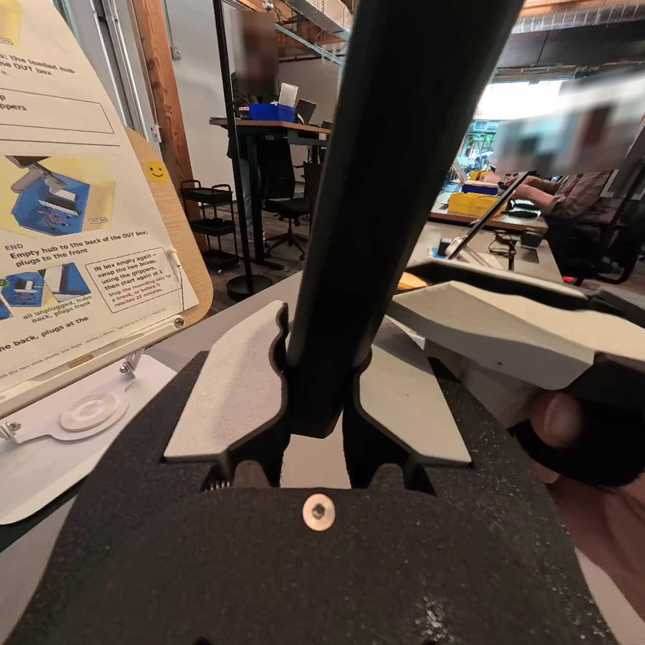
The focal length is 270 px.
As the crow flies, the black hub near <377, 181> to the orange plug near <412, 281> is 5.9cm.
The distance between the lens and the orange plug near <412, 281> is 10.4cm.
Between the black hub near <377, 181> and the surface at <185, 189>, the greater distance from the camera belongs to the surface at <185, 189>.
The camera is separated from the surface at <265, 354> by 9.2cm.
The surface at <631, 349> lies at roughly 7.4cm from the camera.
